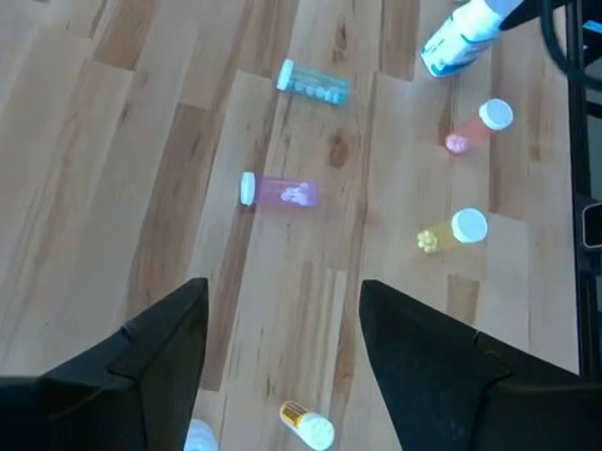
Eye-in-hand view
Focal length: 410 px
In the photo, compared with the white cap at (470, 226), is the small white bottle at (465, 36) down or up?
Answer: up
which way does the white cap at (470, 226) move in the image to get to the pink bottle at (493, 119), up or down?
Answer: up
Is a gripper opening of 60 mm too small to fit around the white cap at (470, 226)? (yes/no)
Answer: no
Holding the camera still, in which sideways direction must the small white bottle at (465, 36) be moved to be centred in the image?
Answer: left
